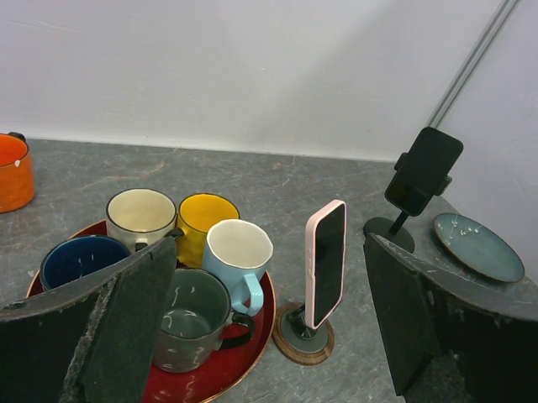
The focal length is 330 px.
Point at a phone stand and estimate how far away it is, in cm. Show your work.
Position in the image: (307, 346)
Opposite edges: (275, 317), (329, 355)
Apparent size = √((329 - 275)² + (355 - 317)²) = 66 px
Real size ≈ 8.7 cm
Distance = focal length · real size / apparent size = 330 · 8.7 / 66 = 43.5 cm
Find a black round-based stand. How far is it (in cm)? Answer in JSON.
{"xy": [378, 226], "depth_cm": 70.3}
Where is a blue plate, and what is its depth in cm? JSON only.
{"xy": [473, 243], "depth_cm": 77.8}
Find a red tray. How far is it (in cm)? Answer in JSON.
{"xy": [227, 367], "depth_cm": 39.0}
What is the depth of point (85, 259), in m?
0.383
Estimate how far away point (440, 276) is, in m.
0.095
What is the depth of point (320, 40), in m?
0.729
